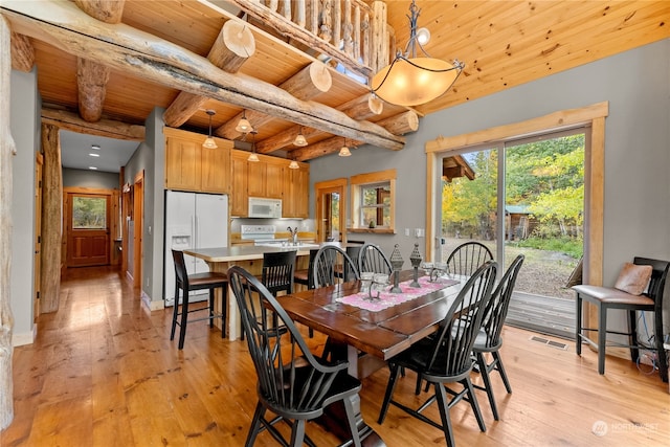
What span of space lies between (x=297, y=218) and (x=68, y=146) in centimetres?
460

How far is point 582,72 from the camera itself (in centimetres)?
287

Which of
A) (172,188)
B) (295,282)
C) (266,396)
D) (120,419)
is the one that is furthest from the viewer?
(172,188)

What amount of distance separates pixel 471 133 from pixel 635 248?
2.02 meters

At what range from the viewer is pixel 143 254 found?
4.39 m

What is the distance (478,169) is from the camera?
12.4 ft

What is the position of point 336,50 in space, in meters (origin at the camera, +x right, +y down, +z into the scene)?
(0.02, -1.82, 2.99)

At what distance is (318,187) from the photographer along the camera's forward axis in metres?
6.09

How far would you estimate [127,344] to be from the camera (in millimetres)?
2803

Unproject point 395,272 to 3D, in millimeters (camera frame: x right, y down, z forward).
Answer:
(429, 351, 2021)

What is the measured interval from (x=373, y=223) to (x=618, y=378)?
344cm

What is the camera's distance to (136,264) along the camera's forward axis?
203 inches

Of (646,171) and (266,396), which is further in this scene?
(646,171)

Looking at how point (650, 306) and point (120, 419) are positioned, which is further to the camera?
point (650, 306)

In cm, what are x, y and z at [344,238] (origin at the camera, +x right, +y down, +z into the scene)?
(19, 28, 545)

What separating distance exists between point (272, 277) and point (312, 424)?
4.53ft

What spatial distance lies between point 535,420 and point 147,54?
11.9 ft

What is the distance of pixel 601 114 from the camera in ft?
9.04

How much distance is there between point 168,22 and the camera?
225cm

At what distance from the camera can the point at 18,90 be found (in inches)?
106

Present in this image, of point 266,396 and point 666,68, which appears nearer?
point 266,396

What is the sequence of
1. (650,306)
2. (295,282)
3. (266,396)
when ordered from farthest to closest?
(295,282), (650,306), (266,396)

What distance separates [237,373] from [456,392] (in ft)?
5.58
